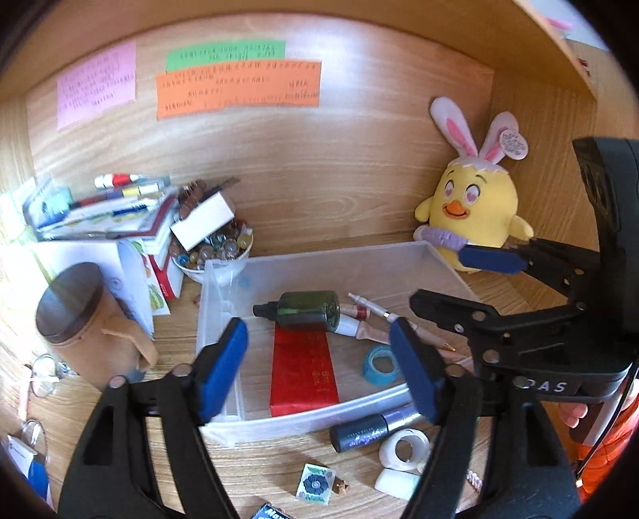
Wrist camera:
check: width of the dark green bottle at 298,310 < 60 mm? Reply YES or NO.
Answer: YES
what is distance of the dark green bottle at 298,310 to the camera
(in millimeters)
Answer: Approx. 230 mm
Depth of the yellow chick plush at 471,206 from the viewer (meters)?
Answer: Approx. 0.289 m
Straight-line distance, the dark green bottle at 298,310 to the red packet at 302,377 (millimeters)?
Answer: Approx. 64 mm
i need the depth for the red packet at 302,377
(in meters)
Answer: Approx. 0.193 m
